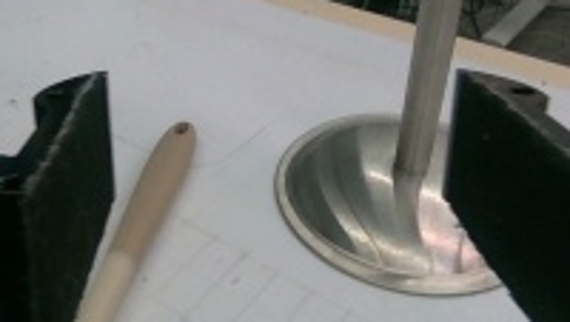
How far is the spot at pixel (x=121, y=12) from where the picture was taken, in inches? -> 20.9 in
what depth is the spot at pixel (x=138, y=292) at
I need it in inches. -> 11.6 in
how much further back is the spot at pixel (x=237, y=155) compared to the spot at pixel (x=29, y=306)
I need it in inches. -> 12.2 in
What is the depth value of the spot at pixel (x=218, y=109), in inches? -> 16.4 in
Based on this photo, what's the distance between the spot at pixel (x=29, y=306) and the spot at pixel (x=218, y=109), in inches? -> 13.8 in
What's the camera depth reading for the spot at pixel (x=394, y=135), in inches? -> 15.2 in
